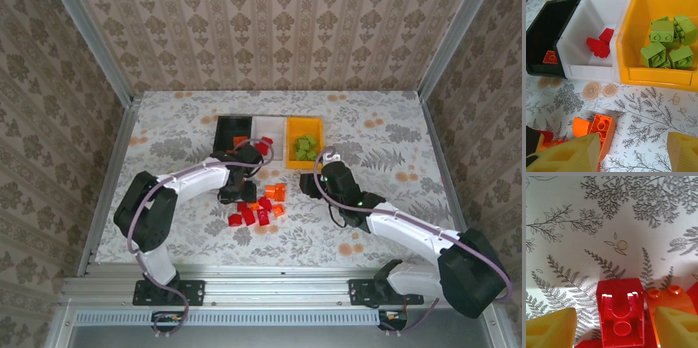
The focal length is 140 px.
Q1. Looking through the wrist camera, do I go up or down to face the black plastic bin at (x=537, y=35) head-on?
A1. up

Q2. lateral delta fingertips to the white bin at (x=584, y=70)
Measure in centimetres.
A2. left: 8.4

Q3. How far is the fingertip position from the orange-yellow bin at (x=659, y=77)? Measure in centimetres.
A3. 12.1

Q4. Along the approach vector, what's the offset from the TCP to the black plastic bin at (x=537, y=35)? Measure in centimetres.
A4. 27.2

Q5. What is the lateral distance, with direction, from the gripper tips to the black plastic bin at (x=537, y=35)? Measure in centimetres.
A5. left: 21.7

